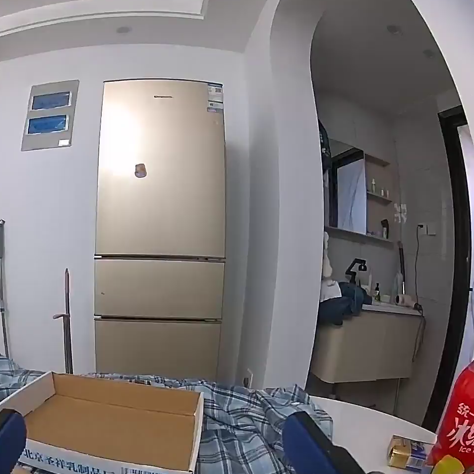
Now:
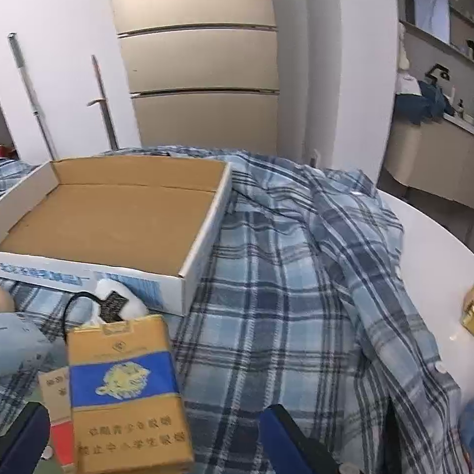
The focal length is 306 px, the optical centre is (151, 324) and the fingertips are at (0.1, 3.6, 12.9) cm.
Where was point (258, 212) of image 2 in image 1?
[224, 429]
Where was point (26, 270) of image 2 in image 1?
[53, 460]
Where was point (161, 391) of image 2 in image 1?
out of view
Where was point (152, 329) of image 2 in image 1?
out of view
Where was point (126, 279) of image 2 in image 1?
out of view
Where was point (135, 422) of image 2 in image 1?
out of view
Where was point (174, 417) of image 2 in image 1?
out of view
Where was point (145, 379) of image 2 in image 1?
out of view
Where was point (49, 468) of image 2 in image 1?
out of view
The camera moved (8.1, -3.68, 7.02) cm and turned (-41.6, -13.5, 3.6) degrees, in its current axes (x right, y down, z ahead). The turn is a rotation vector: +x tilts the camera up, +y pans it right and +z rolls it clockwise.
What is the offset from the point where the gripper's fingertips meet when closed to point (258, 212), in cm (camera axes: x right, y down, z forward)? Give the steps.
Same point in image 1: (224, 429)
Lens distortion: too large to triangulate
Depth by eye ≈ 27.8 cm
Right of the camera ≈ 10.7 cm
Down from the camera ≈ -11.1 cm
Offset = (right, down, depth) - fingertips = (10.7, -11.1, 27.8) - (0.1, 3.6, 12.9) = (10.6, -14.7, 14.9) cm
Between the fingers? no
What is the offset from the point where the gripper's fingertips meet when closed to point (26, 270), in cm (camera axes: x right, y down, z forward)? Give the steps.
Same point in image 1: (53, 460)
Lens distortion: significant, but it mostly cancels in the depth
With the camera's turn undone = (53, 460) rotated by (41.6, 13.5, -3.6) degrees = (135, 228)
Parallax in x = 135 - 26 = 109 px
Pixels from centre = 135 - 151 = -16 px
Depth = (focal length · move right - pixels from centre · move ahead) / parallax = (306 · 8.1 - (-16) · 7.02) / 109 = (2478.6 - (-112.32)) / 109 = 2590.92 / 109 = 23.8 cm
Right of the camera ≈ -10.5 cm
Down from the camera ≈ -4.5 cm
Offset = (right, down, depth) - fingertips = (-10.5, -4.5, 23.8) - (0.1, 3.6, 12.9) = (-10.6, -8.1, 10.9) cm
Between the fingers? no
